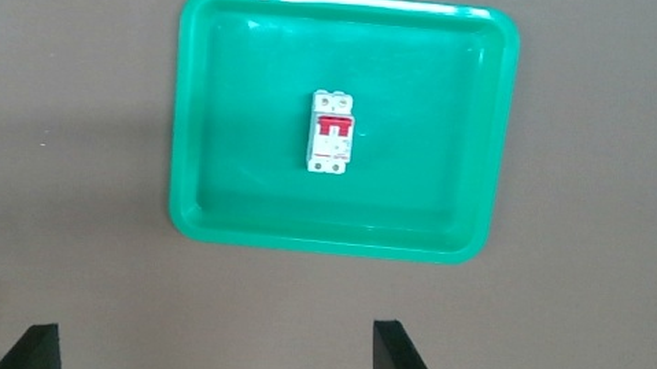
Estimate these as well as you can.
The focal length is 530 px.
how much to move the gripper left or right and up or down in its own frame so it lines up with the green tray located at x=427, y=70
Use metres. 0.196 meters to the right and 0.084 meters up
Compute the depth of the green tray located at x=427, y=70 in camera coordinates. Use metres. 0.548 meters
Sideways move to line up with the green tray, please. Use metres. 0.196 meters to the right
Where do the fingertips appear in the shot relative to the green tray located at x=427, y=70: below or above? below
